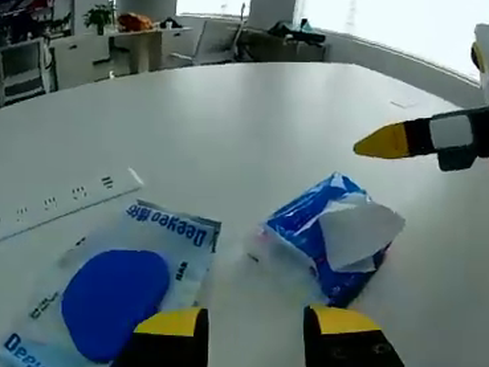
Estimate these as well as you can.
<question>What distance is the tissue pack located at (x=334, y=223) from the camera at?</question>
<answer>0.217m</answer>
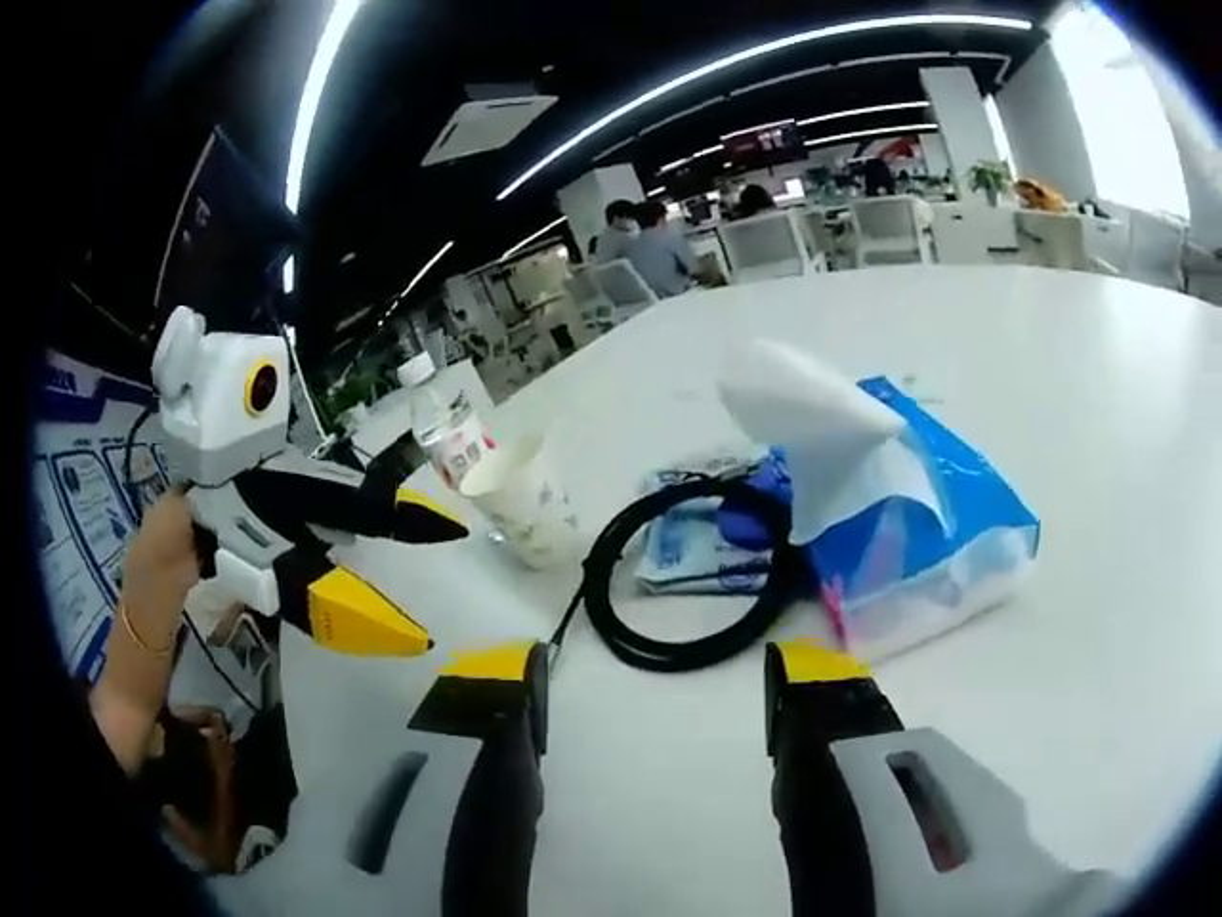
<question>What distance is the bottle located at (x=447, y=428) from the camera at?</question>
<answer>0.296m</answer>
